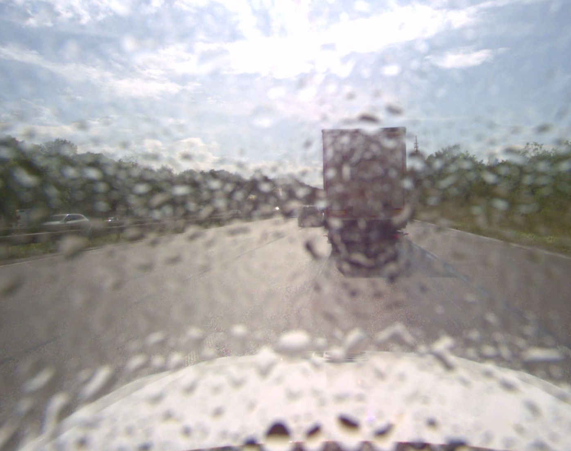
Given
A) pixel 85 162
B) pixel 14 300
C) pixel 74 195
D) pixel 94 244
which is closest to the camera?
pixel 14 300

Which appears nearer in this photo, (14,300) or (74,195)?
(14,300)

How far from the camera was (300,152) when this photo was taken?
1230cm

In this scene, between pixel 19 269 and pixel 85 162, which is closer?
pixel 19 269

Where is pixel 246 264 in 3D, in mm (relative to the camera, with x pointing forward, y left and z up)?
(10631, 943, -980)

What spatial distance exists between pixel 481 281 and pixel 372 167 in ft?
17.7

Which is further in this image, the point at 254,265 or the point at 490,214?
the point at 490,214

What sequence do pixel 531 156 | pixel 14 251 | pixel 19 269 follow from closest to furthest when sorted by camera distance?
pixel 19 269, pixel 14 251, pixel 531 156

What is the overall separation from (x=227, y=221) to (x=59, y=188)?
32.3 meters

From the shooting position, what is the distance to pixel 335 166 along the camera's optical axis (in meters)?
12.0

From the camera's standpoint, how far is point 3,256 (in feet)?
42.9

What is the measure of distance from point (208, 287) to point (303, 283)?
1805 mm

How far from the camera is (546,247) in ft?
39.8

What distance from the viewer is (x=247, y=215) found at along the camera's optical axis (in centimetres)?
4031

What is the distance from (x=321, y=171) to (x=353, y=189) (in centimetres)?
114

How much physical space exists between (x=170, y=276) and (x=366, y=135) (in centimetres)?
675

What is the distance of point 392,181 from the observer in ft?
38.5

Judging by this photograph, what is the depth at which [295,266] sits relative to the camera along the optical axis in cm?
978

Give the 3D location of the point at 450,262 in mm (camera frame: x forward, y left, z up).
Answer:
(9829, -4252, -937)

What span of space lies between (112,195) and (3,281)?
7145 centimetres

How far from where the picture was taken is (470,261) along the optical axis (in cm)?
988

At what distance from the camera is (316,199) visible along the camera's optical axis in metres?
12.0

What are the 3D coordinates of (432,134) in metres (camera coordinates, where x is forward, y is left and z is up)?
(11.05, -4.32, 2.61)
